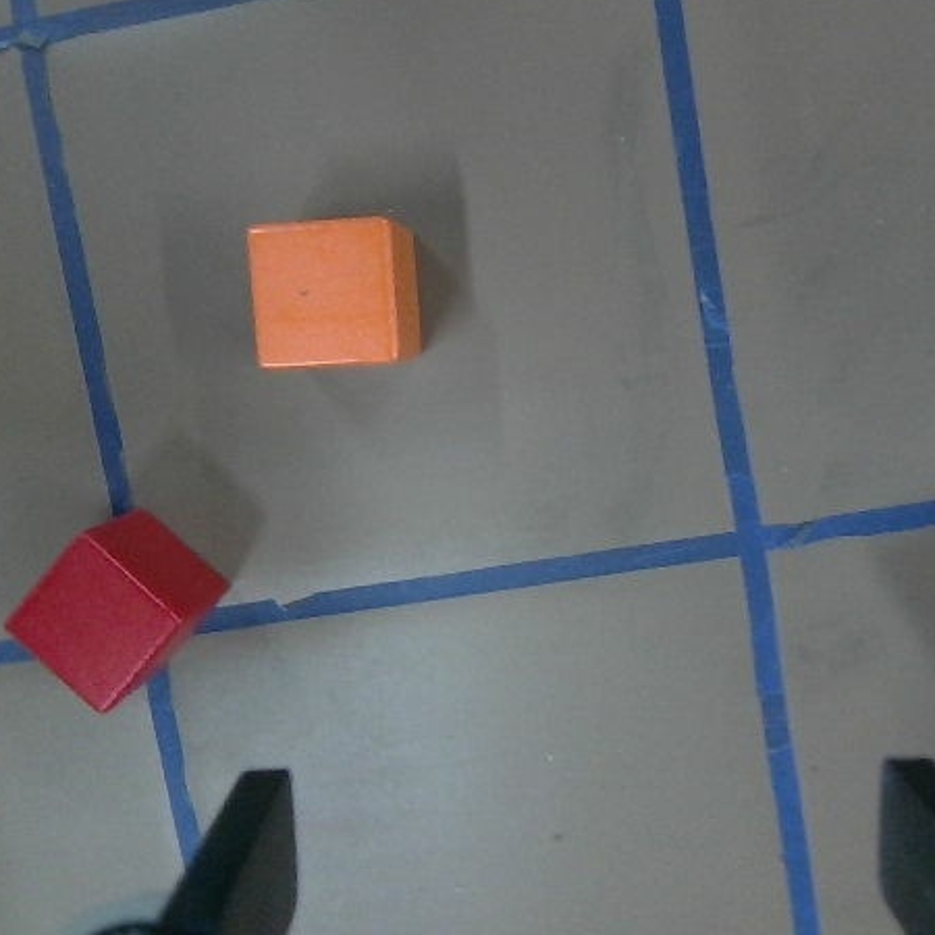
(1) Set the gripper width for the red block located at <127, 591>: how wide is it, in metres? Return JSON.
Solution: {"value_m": 0.064}
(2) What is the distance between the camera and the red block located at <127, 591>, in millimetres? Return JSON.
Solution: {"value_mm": 342}
